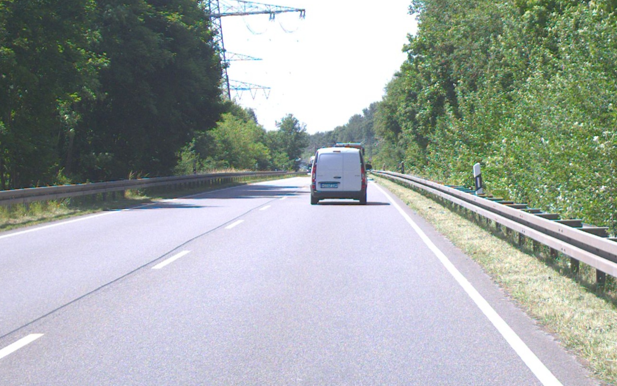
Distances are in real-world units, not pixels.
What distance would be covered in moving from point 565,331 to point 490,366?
2.19m

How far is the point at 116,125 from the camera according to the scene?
222ft

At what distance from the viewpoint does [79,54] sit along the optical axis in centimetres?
5080

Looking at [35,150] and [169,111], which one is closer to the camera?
[35,150]

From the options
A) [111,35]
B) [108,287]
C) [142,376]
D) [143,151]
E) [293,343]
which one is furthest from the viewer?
[143,151]

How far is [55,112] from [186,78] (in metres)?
17.2

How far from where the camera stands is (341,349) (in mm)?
12658

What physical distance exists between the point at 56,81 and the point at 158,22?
14.0 meters

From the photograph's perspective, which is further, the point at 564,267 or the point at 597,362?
the point at 564,267

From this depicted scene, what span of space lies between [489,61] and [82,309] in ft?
167

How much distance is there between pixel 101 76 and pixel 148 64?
47.2 feet

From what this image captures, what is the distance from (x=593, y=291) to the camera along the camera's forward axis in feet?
54.3

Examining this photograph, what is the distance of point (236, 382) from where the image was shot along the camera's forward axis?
35.7 feet

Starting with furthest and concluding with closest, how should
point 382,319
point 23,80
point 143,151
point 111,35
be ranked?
point 143,151
point 111,35
point 23,80
point 382,319

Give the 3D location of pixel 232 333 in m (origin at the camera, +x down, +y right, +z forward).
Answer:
(1.18, -0.64, 13.80)

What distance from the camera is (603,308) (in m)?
14.9

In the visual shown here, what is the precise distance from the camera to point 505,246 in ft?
81.6

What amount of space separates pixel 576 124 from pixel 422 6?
144 ft

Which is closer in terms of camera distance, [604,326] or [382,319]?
[604,326]

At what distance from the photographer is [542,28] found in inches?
1891

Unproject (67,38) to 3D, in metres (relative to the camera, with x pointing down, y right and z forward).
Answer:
(-4.87, -7.62, 51.96)

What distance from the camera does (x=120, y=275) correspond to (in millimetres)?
19971

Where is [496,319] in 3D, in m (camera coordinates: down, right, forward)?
(1.14, 1.71, 14.79)
